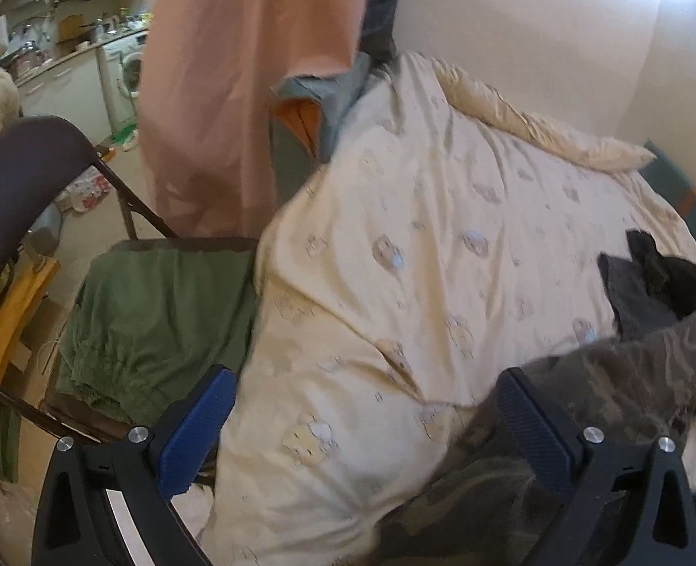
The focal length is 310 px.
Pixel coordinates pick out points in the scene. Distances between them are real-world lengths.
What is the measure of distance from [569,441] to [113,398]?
405 mm

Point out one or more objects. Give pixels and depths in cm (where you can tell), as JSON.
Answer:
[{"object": "dark folding chair", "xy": [7, 184]}, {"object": "cream duvet", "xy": [438, 259], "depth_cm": 41.7}, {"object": "peach curtain", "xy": [243, 84], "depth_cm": 47.3}]

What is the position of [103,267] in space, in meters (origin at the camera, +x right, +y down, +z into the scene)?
(-0.363, -0.022, 0.350)

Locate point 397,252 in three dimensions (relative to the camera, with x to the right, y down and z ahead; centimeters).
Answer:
(6.7, -4.2, 41.8)

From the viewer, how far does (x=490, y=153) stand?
699mm

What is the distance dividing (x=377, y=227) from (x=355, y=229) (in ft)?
0.125

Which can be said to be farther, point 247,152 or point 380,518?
point 247,152

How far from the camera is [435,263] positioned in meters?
0.416

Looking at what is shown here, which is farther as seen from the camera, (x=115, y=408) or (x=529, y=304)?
(x=529, y=304)

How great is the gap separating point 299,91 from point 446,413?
1.321 ft

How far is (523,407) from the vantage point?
0.277 ft

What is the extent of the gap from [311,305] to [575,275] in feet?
1.527

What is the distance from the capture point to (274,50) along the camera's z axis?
1.476 ft

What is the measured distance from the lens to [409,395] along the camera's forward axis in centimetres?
29.8

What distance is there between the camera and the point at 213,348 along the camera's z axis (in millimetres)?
330

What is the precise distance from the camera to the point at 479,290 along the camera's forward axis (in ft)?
1.328

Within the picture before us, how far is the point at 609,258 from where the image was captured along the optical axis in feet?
1.491
